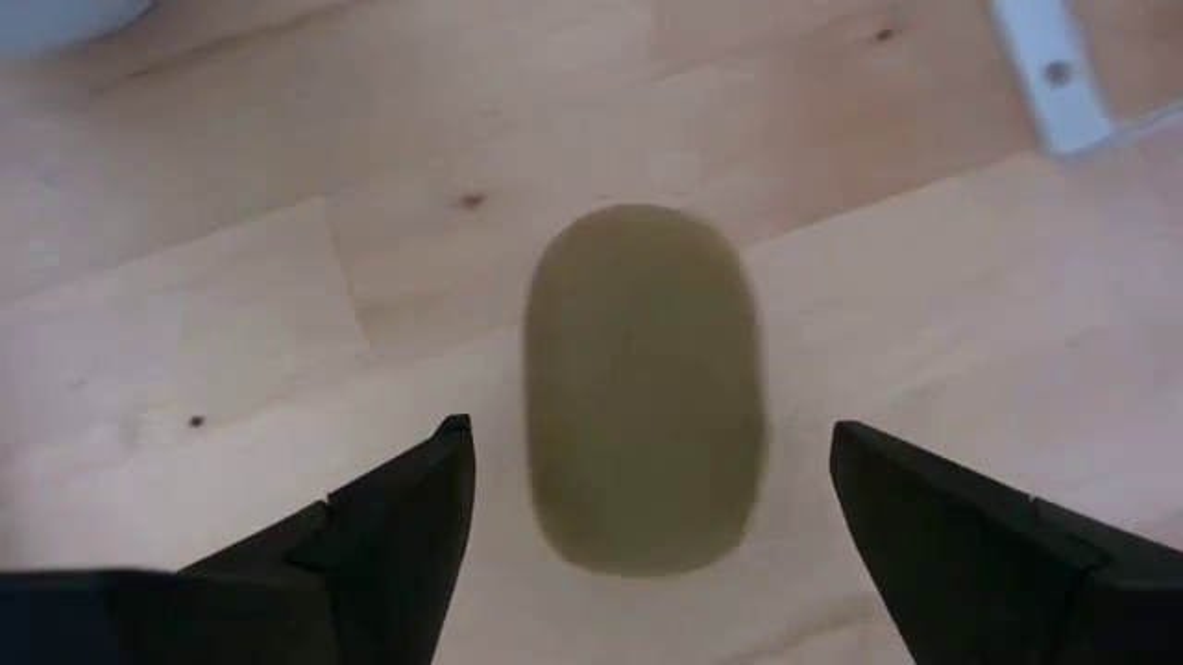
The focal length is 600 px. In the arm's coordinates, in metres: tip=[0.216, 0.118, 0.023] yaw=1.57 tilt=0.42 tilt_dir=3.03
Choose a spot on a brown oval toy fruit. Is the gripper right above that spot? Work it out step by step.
Brown oval toy fruit: at (642, 385)
Spot straight below the gripper: (631, 427)
Gap right in the picture ≈ 0.003 m
Gap up in the picture ≈ 0.010 m
Picture right, in the arm's axes = (cos(yaw), sin(yaw)) = (cos(1.57), sin(1.57)) = (0.001, 1.000)
Picture up, in the arm's axes = (-sin(yaw), cos(yaw)) = (-1.000, 0.001)
Move = gap right × picture right + gap up × picture up = 0.003 × (0.001, 1.000) + 0.010 × (-1.000, 0.001) = (-0.010, 0.003) m
Target = tip + move = (0.216, 0.118) + (-0.010, 0.003) = (0.206, 0.121) m
Distance to move = √((-0.010)² + 0.003²) = 0.010 m
Lined up (within 0.02 m)? 0.010 < 0.02, so yes
